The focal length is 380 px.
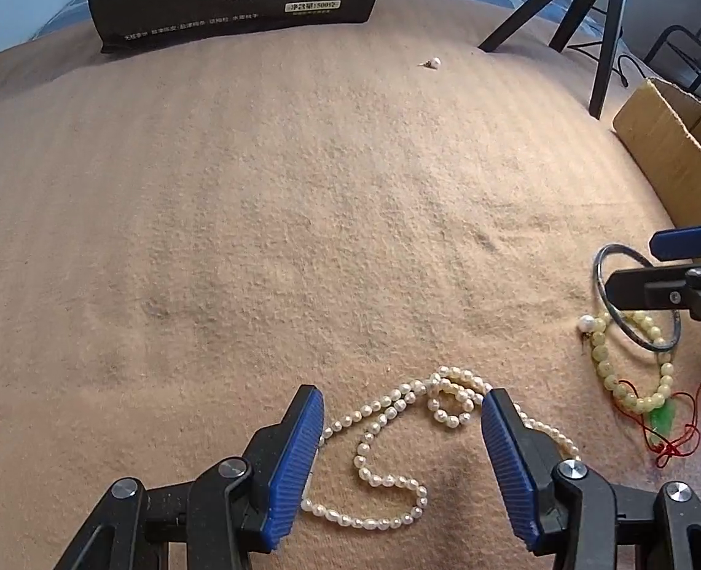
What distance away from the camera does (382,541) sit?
106mm

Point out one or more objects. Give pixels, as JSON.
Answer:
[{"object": "white pearl necklace", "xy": [363, 449]}, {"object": "bangle", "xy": [601, 270]}]

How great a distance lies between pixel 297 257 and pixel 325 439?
0.072 metres

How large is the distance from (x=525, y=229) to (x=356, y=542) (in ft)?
0.532

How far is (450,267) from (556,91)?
0.236 m

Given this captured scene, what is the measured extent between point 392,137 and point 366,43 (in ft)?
0.387

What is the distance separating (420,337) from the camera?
5.64 inches

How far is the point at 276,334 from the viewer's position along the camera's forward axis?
138 mm

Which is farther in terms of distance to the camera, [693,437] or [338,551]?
[693,437]

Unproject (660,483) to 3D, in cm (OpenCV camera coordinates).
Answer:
(14.5, 9.6, 11.6)

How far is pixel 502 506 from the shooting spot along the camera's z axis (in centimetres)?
11.3

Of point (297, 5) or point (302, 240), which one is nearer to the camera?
point (302, 240)

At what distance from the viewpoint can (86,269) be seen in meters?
0.140

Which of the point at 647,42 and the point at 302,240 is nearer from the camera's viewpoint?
the point at 302,240

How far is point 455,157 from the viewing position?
195 millimetres

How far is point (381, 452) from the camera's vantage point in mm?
121

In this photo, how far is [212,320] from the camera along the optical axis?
0.137 meters

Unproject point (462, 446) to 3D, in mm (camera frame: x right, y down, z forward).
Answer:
(40, 59, 124)
